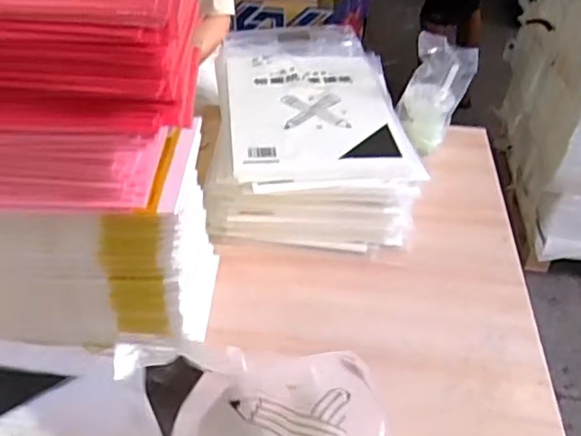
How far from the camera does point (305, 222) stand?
1.005 meters

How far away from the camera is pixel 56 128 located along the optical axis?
627mm

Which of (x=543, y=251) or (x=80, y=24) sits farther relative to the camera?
(x=543, y=251)

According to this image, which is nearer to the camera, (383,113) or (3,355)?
(3,355)

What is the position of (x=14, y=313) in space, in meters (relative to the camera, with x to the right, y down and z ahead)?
(-0.344, 0.119, 0.774)

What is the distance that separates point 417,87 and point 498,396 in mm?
616

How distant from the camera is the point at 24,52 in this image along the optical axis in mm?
583

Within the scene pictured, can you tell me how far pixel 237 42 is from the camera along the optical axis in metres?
1.312

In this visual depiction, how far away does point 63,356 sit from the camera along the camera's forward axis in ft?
2.665

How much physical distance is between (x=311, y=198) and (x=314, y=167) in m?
0.051

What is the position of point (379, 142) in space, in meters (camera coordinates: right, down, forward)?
(0.151, -0.129, 1.053)

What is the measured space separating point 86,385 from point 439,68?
81.5 cm

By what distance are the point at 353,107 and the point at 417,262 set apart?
312 millimetres

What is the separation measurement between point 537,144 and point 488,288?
3.958 ft

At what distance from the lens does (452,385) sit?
2.590 feet

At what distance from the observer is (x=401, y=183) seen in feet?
3.296

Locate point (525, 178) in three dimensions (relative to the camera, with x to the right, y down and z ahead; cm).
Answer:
(80.2, -13.6, 212.3)

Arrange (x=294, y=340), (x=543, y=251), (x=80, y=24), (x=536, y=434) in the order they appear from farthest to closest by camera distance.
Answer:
(x=543, y=251)
(x=294, y=340)
(x=536, y=434)
(x=80, y=24)

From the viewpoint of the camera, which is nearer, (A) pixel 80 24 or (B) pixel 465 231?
(A) pixel 80 24

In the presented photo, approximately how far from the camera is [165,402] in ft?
1.811

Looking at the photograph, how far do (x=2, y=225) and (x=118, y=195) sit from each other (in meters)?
0.144

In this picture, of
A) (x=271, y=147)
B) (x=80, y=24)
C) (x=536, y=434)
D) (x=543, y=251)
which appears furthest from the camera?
(x=543, y=251)

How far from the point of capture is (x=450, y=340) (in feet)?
2.812
